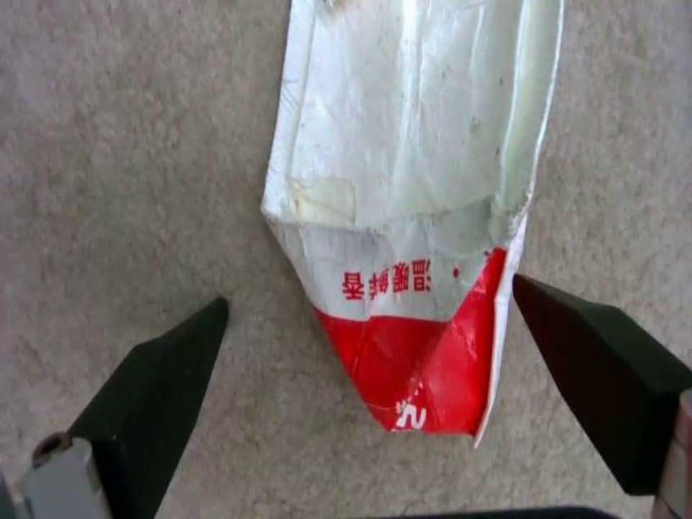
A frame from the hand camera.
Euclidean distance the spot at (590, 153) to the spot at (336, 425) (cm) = 15
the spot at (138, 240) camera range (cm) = 11
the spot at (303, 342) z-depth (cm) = 13
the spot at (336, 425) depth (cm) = 13
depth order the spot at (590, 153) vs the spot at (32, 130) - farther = spot at (590, 153)
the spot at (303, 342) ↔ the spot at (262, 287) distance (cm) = 2
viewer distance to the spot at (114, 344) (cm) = 11
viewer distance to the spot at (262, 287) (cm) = 12
